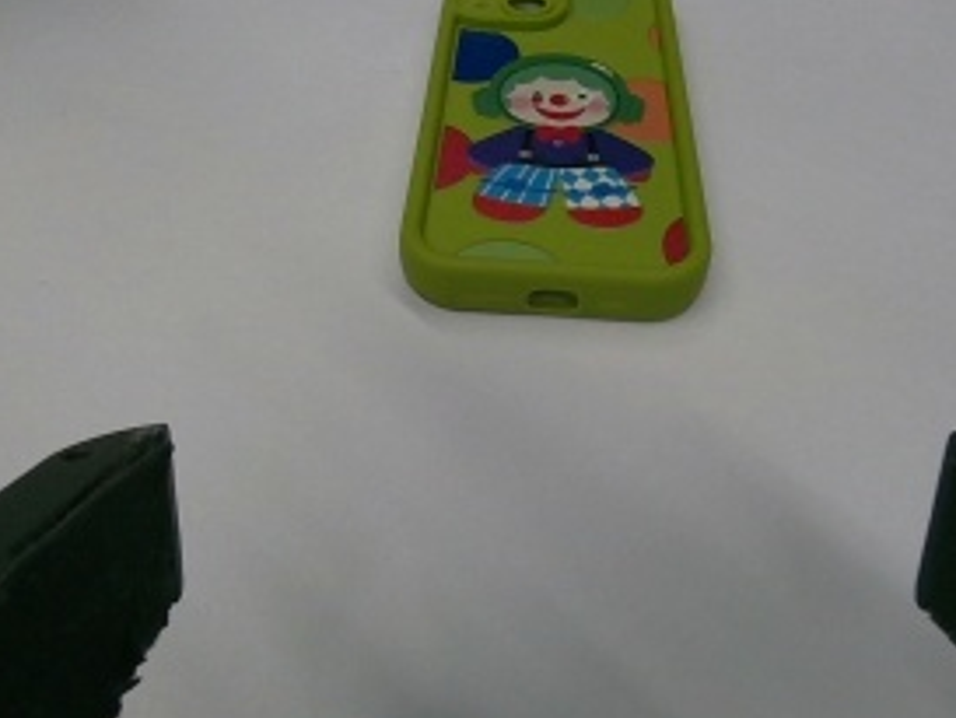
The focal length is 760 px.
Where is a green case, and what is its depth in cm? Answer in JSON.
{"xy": [551, 225], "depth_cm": 18.7}
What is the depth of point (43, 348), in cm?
18.1
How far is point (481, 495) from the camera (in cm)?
15.6
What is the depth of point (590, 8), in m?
0.247
